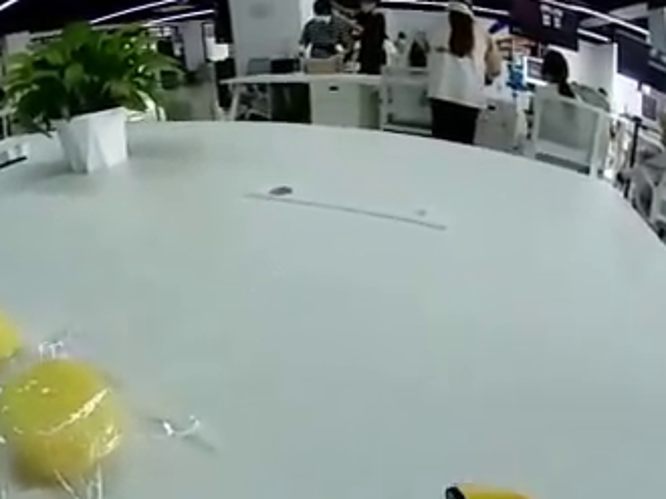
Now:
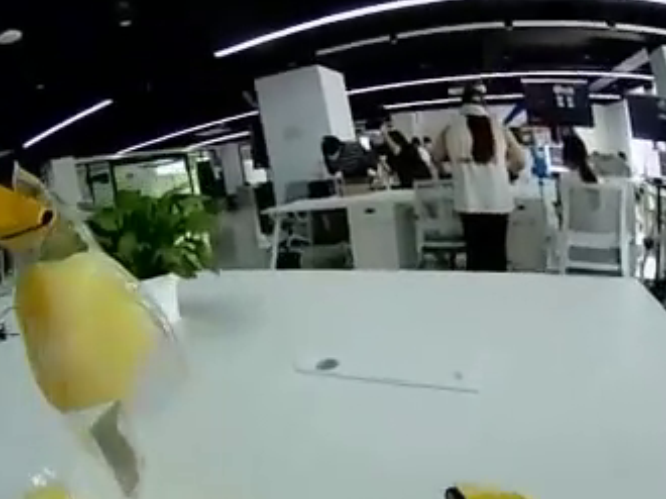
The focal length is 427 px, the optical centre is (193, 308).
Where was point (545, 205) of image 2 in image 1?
[517, 112]
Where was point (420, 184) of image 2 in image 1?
[389, 71]
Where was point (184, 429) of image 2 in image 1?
[124, 244]
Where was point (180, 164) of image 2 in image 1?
hidden
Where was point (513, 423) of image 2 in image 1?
[484, 262]
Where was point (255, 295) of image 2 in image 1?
[208, 138]
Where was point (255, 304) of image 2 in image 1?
[208, 144]
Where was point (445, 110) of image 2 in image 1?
[424, 11]
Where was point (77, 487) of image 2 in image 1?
[6, 304]
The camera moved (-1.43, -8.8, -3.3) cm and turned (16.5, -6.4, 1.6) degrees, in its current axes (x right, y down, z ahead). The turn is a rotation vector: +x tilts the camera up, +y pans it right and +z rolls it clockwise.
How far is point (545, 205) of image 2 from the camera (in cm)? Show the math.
In image 1: (517, 112)
Lens distortion: too large to triangulate
Estimated depth: about 201.6 cm
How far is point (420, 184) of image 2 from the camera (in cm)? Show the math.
In image 1: (389, 71)
Lens distortion: too large to triangulate
Estimated depth: about 274.0 cm
